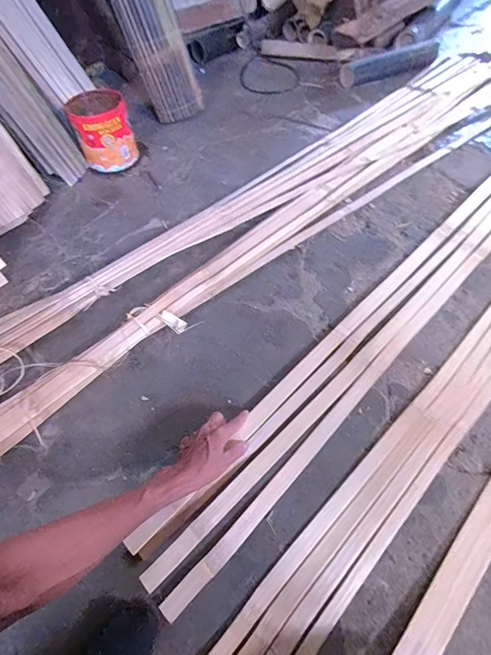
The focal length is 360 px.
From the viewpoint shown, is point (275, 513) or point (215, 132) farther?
point (215, 132)

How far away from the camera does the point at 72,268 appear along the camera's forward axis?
0.87 meters

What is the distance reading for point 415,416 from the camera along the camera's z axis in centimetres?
61.1

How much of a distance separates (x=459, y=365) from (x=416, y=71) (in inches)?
44.07

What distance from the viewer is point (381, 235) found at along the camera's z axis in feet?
2.85

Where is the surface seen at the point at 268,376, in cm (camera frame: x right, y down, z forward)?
(4.3, 9.3, 67.4)

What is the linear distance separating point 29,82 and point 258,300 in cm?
99.0

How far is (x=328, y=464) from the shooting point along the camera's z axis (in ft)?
1.90

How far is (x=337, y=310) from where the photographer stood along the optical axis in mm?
757

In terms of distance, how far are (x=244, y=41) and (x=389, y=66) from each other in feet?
1.86

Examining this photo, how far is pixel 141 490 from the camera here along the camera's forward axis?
18.54 inches

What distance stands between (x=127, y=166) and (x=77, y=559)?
0.99m

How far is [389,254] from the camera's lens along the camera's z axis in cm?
83.4

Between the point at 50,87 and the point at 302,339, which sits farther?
the point at 50,87

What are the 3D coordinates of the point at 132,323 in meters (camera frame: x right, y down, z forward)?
(-0.223, -0.008, 0.712)

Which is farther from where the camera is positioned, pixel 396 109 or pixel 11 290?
pixel 396 109

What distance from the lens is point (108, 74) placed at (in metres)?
1.38

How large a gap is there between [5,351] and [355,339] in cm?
68.6

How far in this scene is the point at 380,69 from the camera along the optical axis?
1.22 m

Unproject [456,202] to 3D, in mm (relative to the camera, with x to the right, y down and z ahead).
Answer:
(538, -318, 916)

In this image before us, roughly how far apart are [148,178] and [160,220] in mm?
202

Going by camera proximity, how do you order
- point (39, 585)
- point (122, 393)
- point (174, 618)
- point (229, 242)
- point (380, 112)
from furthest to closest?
point (380, 112) → point (229, 242) → point (122, 393) → point (174, 618) → point (39, 585)

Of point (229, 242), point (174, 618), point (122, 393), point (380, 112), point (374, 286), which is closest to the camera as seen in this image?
point (174, 618)
